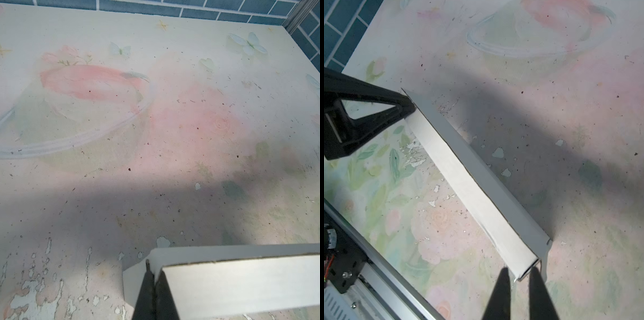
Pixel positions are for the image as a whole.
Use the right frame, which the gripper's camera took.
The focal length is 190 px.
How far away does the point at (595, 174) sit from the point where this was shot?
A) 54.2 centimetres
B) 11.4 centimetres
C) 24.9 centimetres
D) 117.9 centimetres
C
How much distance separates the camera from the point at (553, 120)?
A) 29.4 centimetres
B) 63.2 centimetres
A
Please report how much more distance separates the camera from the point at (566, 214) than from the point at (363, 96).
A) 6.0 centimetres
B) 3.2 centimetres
A
